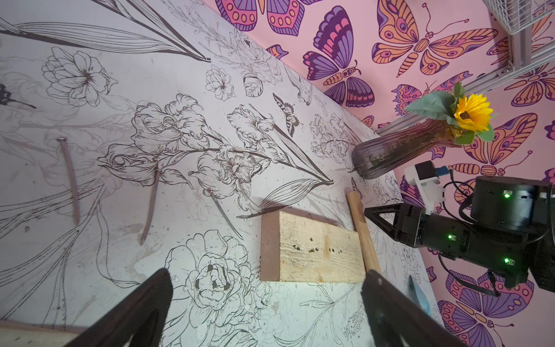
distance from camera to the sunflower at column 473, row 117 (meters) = 0.369
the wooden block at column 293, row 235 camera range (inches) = 10.4
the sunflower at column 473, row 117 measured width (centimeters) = 6.8
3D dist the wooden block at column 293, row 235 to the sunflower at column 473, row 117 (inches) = 16.1
